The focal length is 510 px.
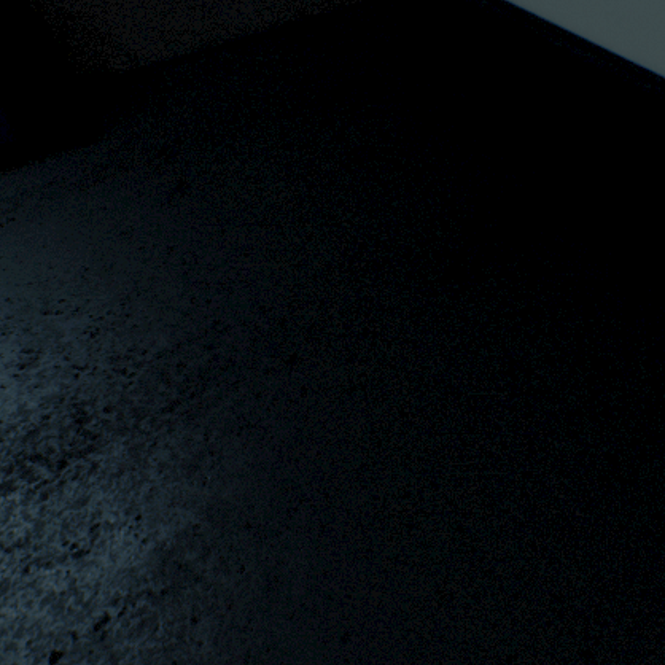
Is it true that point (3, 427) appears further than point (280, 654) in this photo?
Yes

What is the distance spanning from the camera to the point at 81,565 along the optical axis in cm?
137

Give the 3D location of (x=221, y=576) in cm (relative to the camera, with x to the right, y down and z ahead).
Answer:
(-25, 58, 130)

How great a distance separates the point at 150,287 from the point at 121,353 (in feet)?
0.93

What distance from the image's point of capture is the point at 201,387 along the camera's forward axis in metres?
1.63

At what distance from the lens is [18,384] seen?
1739 millimetres

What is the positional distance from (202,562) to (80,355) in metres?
0.82

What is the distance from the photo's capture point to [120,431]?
5.18ft

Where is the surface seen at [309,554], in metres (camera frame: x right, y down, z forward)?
(-0.05, 0.54, 1.29)

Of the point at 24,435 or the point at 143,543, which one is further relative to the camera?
the point at 24,435

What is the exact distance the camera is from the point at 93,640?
1271mm

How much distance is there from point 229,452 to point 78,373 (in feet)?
1.96

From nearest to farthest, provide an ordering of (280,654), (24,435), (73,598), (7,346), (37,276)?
(280,654)
(73,598)
(24,435)
(7,346)
(37,276)

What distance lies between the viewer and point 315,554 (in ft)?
4.22

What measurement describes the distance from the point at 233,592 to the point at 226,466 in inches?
12.3

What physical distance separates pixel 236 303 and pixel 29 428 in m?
0.68

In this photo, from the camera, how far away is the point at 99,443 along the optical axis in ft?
5.15

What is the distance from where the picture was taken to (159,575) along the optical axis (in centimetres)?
133

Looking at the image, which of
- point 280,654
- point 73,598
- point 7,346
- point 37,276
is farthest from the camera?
point 37,276

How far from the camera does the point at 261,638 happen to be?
1.21 meters

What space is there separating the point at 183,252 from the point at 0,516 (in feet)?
3.21

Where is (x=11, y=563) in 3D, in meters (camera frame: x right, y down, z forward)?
(-0.77, 0.56, 1.41)

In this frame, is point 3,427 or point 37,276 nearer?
point 3,427
